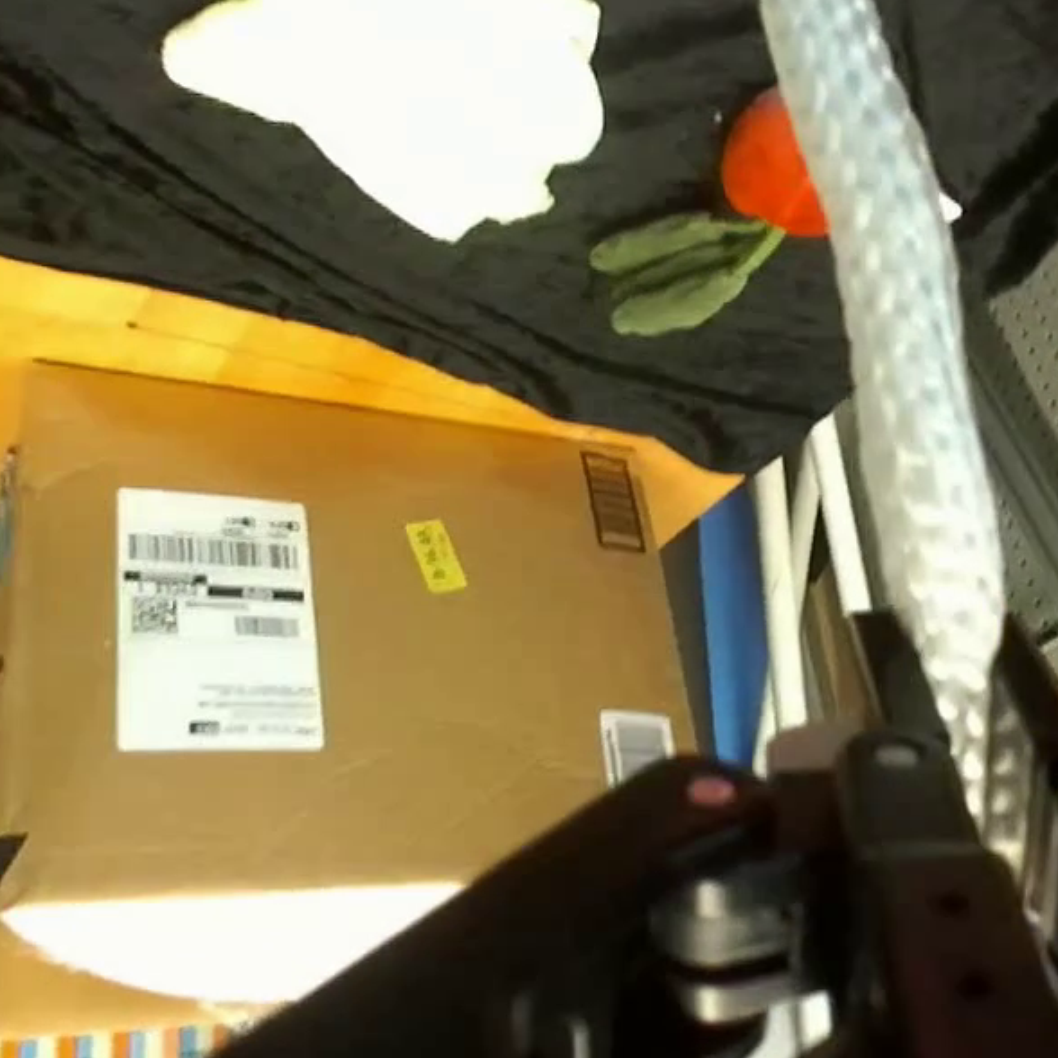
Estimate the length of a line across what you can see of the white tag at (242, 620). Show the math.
True size ≈ 10.2 cm
Edges: (117, 620), (313, 620)
Size in the image = 313 - 117 = 196 px
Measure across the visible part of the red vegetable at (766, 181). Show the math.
True size ≈ 6.2 cm
Edges: (742, 113), (784, 232)
Size in the image = √((784 - 742)² + (232 - 113)²) = 126 px
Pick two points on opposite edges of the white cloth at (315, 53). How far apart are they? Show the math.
True size ≈ 18.6 cm
Edges: (164, 53), (591, 53)
Size in the image = 591 - 164 = 427 px
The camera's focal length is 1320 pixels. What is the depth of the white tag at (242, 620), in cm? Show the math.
Distance = focal length · true size / size in the image = 1320 · 10.2 / 196 = 68.7 cm
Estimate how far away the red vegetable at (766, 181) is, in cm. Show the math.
Distance = focal length · true size / size in the image = 1320 · 6.2 / 126 = 65.0 cm
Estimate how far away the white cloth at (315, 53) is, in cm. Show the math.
Distance = focal length · true size / size in the image = 1320 · 18.6 / 427 = 57.5 cm
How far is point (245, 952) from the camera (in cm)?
78.9
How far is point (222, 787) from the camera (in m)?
0.673
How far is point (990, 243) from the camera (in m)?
0.816
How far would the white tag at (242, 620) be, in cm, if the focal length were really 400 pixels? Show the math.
Distance = focal length · true size / size in the image = 400 · 10.2 / 196 = 20.8 cm
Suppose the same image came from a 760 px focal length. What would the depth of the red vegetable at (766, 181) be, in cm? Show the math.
Distance = focal length · true size / size in the image = 760 · 6.2 / 126 = 37.4 cm
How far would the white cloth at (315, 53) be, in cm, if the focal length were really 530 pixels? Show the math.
Distance = focal length · true size / size in the image = 530 · 18.6 / 427 = 23.1 cm
